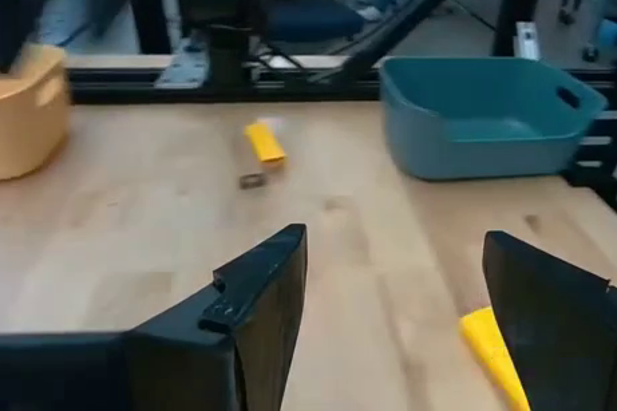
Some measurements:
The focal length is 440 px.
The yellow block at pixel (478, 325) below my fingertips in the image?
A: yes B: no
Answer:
A
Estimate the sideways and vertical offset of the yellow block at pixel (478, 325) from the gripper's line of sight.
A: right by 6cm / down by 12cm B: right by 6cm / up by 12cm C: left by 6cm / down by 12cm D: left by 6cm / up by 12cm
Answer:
A
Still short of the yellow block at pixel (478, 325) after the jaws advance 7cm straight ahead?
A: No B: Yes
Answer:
B
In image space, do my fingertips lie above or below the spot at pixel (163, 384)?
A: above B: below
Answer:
A
